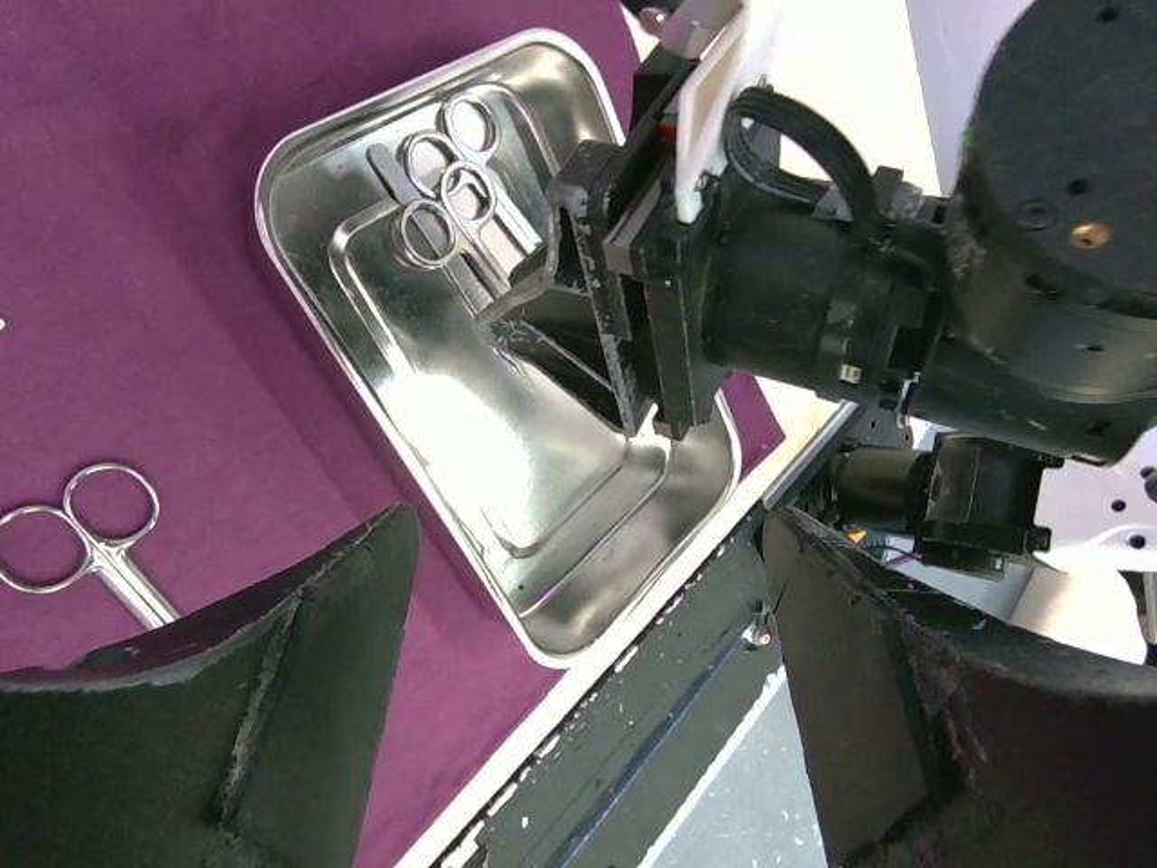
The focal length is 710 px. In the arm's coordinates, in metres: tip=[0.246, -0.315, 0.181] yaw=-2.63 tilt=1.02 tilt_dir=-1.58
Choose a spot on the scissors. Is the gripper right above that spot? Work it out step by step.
Scissors: pixel (105, 559)
Spot straight below the gripper: (331, 472)
Error right in the image ≈ -0.077 m
Error up in the image ≈ -0.025 m
Image right, in the arm's axes = (cos(yaw), sin(yaw)) = (cos(-2.63), sin(-2.63)) = (-0.872, -0.490)
Image up, in the arm's axes = (-sin(yaw), cos(yaw)) = (0.490, -0.872)
Move = error right × image right + error up × image up = -0.077 × (-0.872, -0.490) + (-0.025) × (0.490, -0.872) = (0.055, 0.060) m
Goal = tip + move = (0.246, -0.315) + (0.055, 0.060) = (0.301, -0.255) m
Length of the move = √(0.055² + 0.060²) = 0.081 m
Lined up (within 0.02 m)? 0.081 ≥ 0.02, so no
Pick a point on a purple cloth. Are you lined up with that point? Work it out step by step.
Purple cloth: pixel (158, 353)
Spot straight below the gripper: (331, 472)
Error right in the image ≈ -0.060 m
Error up in the image ≈ 0.044 m
Image right, in the arm's axes = (cos(yaw), sin(yaw)) = (cos(-2.63), sin(-2.63)) = (-0.872, -0.490)
Image up, in the arm's axes = (-sin(yaw), cos(yaw)) = (0.490, -0.872)
Move = error right × image right + error up × image up = -0.060 × (-0.872, -0.490) + 0.044 × (0.490, -0.872) = (0.074, -0.009) m
Goal = tip + move = (0.246, -0.315) + (0.074, -0.009) = (0.320, -0.324) m
Length of the move = √(0.074² + (-0.009)²) = 0.075 m
Lined up (within 0.02 m)? 0.075 ≥ 0.02, so no
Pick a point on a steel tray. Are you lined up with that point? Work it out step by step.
Steel tray: pixel (568, 514)
Spot straight below the gripper: (331, 472)
Error right in the image ≈ 0.122 m
Error up in the image ≈ -0.030 m
Image right, in the arm's axes = (cos(yaw), sin(yaw)) = (cos(-2.63), sin(-2.63)) = (-0.872, -0.490)
Image up, in the arm's axes = (-sin(yaw), cos(yaw)) = (0.490, -0.872)
Move = error right × image right + error up × image up = 0.122 × (-0.872, -0.490) + (-0.030) × (0.490, -0.872) = (-0.121, -0.034) m
Goal = tip + move = (0.246, -0.315) + (-0.121, -0.034) = (0.125, -0.349) m
Length of the move = √((-0.121)² + (-0.034)²) = 0.126 m
Lined up (within 0.02 m)? 0.126 ≥ 0.02, so no
